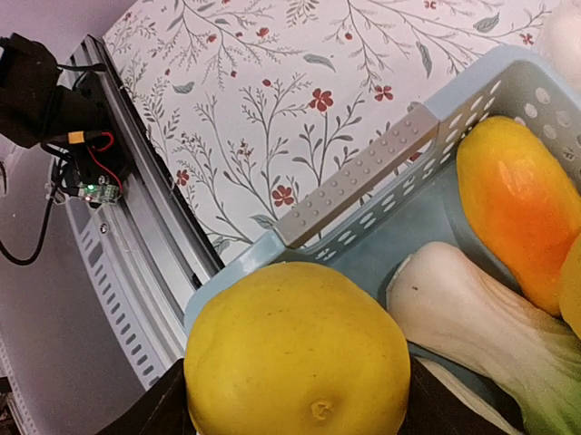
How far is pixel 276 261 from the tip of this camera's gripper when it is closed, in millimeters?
48

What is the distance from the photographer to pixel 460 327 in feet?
0.386

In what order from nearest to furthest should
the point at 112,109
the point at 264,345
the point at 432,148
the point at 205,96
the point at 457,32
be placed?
the point at 264,345
the point at 432,148
the point at 457,32
the point at 205,96
the point at 112,109

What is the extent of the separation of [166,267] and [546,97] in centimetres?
27.8

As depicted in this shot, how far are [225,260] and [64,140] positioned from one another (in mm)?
213

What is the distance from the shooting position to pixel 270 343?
69 mm

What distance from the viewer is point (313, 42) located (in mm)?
228

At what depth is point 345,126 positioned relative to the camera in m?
0.209

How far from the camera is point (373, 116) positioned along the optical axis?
20.4 cm

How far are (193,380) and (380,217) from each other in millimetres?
136

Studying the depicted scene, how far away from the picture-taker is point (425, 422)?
2.53 inches

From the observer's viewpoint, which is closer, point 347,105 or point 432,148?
point 432,148

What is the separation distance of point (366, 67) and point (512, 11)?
0.496ft

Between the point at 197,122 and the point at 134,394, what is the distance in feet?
0.852

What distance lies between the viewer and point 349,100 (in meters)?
0.211

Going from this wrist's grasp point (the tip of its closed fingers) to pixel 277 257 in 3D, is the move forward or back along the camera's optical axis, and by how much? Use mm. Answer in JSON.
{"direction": "forward", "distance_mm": 31}

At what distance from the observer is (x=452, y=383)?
12.3 cm

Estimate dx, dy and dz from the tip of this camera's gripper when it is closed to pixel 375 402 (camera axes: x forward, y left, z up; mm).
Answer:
(-28, -20, 6)

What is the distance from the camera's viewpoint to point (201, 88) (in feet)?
0.844

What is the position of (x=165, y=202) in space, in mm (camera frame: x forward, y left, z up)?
(249, 107, 11)

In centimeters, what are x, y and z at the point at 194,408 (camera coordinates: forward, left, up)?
(6.9, 2.6, -5.2)

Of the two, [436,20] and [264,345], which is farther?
[436,20]

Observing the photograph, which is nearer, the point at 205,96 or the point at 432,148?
the point at 432,148

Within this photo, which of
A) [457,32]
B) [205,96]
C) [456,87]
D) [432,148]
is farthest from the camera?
[205,96]

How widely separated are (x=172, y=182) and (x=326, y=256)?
0.501ft

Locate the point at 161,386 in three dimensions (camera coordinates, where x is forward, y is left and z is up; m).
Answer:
(0.072, 0.037, -0.048)

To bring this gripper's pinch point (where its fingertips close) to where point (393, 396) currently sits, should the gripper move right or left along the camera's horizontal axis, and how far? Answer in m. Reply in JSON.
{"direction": "right", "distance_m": 0.025}
